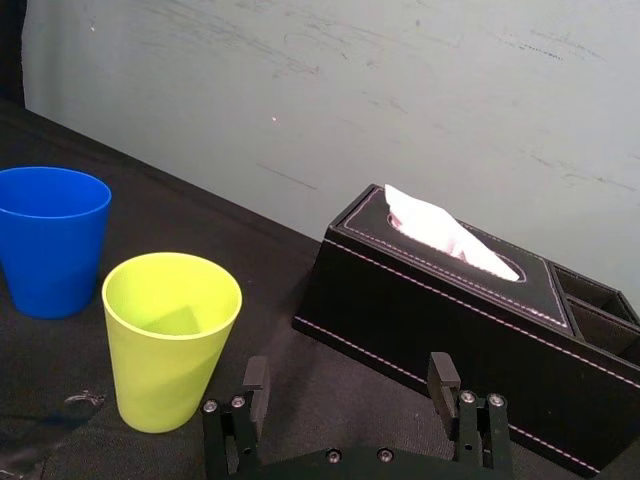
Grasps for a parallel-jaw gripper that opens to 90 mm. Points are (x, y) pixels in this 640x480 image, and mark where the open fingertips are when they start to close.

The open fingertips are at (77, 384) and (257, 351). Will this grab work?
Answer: Yes

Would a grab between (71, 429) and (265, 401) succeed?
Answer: No

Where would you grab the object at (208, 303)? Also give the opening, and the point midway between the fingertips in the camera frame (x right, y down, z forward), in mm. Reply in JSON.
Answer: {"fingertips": [[75, 327], [251, 342]], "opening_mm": 86, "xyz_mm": [-80, 46, 202]}

